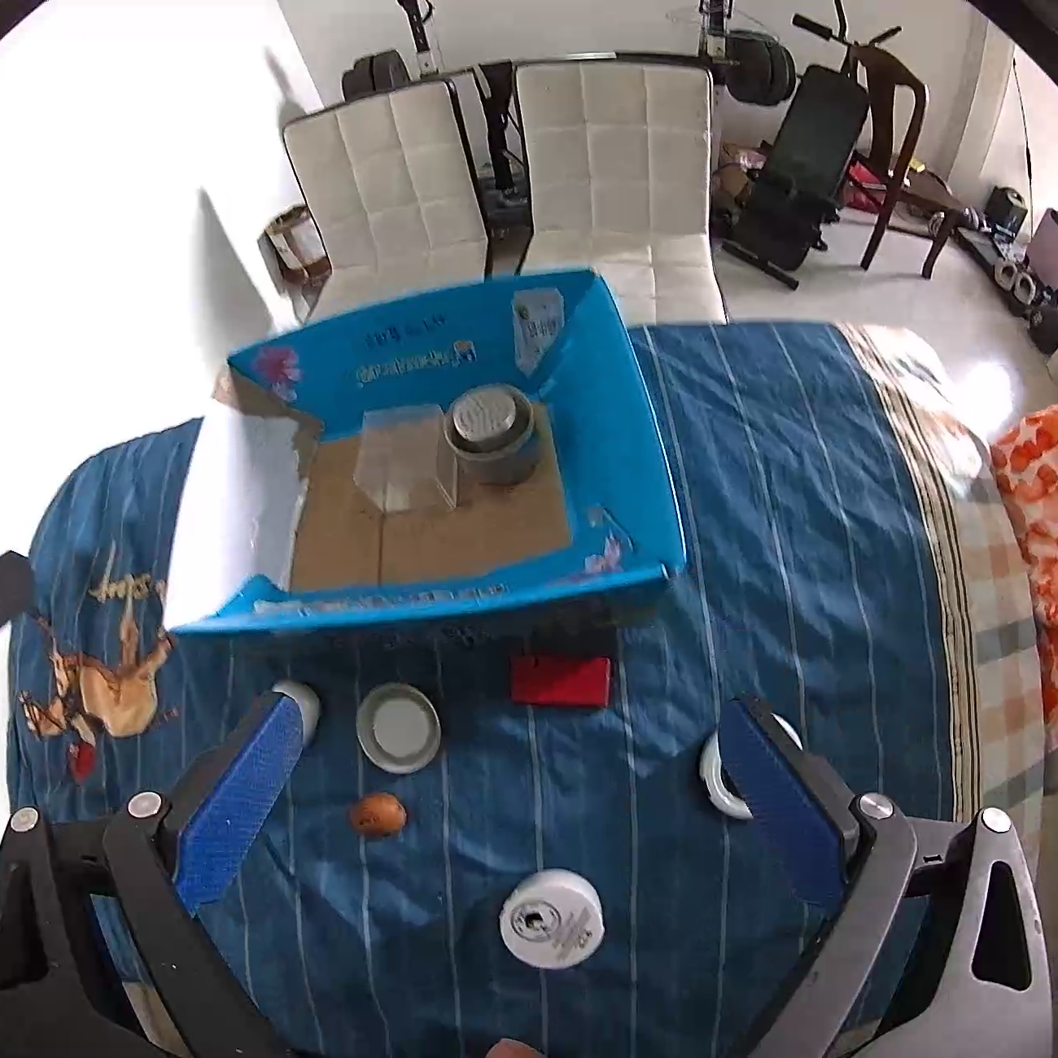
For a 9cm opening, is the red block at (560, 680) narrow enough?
yes
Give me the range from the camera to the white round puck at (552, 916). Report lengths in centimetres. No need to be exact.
approx. 25cm
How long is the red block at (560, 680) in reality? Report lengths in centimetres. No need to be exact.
approx. 7cm
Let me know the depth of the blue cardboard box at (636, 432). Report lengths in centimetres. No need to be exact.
approx. 30cm
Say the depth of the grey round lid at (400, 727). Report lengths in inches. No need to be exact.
approx. 13in
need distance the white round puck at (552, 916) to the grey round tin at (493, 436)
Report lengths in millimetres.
approx. 325mm
